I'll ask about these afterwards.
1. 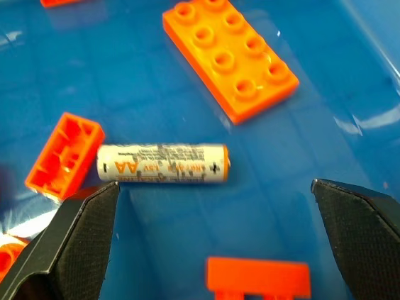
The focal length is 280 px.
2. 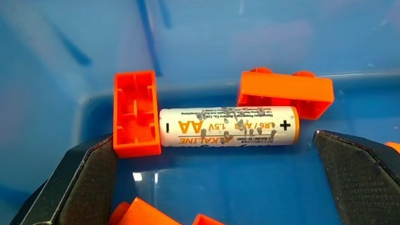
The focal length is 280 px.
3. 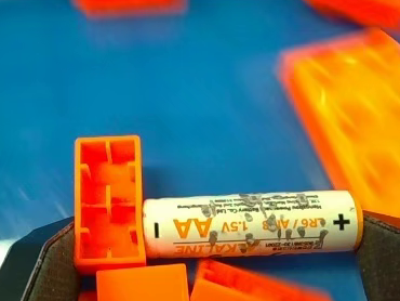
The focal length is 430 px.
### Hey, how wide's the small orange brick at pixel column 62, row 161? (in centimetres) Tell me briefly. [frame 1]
Around 1.9 cm across.

